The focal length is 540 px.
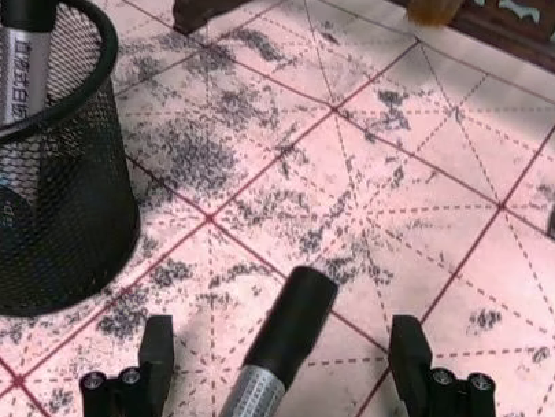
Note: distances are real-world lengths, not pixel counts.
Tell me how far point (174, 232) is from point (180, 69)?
12.1cm

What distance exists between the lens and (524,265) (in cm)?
24.5

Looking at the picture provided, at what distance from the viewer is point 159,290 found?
0.224m

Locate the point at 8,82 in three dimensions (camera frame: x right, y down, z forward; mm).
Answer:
(-93, -43, 180)

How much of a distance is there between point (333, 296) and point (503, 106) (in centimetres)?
17.5

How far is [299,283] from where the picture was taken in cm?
21.3

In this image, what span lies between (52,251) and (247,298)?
7.9 centimetres

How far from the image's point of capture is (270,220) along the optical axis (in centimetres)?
25.0

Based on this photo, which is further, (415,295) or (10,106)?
(415,295)

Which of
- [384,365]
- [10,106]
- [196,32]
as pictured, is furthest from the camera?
[196,32]

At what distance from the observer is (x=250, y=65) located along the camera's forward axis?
0.324 m

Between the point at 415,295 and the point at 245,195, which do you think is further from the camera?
the point at 245,195

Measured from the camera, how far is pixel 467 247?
24.9 cm

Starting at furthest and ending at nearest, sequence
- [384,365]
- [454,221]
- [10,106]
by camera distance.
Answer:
[454,221] > [384,365] > [10,106]

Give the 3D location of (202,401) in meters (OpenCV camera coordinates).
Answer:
(-0.027, 0.068, 0.198)

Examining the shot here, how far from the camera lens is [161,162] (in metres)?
0.267

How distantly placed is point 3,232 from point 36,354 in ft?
0.182

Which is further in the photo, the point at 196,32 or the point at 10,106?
the point at 196,32

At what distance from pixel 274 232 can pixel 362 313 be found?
5.2 cm

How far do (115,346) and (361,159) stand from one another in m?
0.149

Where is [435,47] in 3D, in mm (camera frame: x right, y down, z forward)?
(104, -106, 351)

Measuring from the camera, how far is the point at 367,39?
351 mm

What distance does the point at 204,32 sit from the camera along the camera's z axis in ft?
1.128
